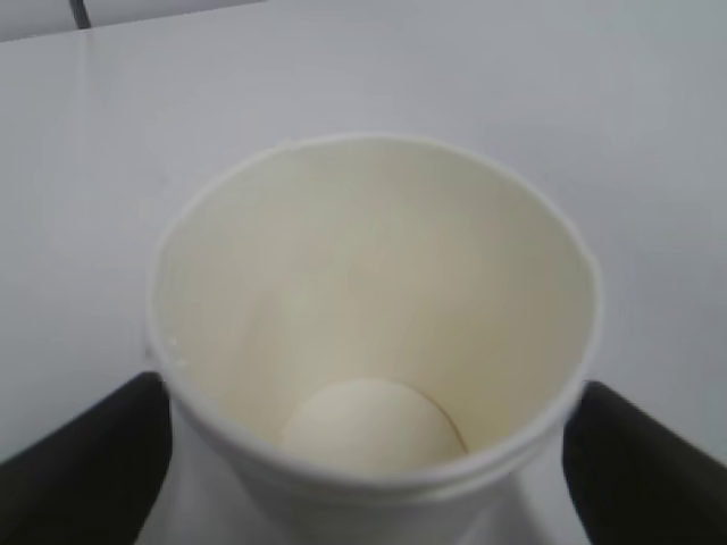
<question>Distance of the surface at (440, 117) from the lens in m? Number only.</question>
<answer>0.278</answer>
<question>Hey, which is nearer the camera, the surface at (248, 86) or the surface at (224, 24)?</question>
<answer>surface at (248, 86)</answer>
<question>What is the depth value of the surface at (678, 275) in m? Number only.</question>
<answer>0.201</answer>
